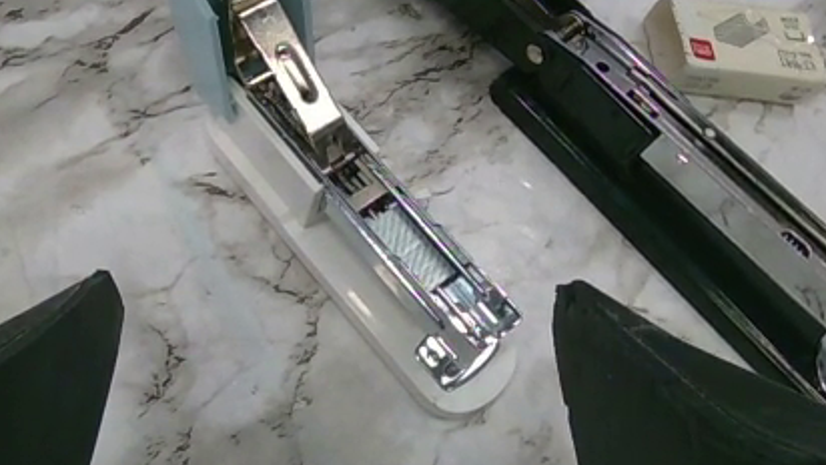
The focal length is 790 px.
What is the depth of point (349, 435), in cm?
18.8
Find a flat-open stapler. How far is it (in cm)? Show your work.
Location: (816, 315)
Opposite edges: (544, 149), (632, 50)
Apparent size = √((632 - 544)² + (149 - 50)²) = 132 px
Real size ≈ 3.8 cm
Depth = focal length · real size / apparent size = 790 · 3.8 / 132 = 22.7 cm
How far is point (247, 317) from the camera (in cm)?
19.6
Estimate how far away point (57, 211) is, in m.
0.197
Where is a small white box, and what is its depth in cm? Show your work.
Location: (718, 49)
Opposite edges: (648, 40), (825, 62)
Apparent size = √((825 - 648)² + (62 - 40)²) = 178 px
Real size ≈ 5.9 cm
Depth = focal length · real size / apparent size = 790 · 5.9 / 178 = 26.2 cm
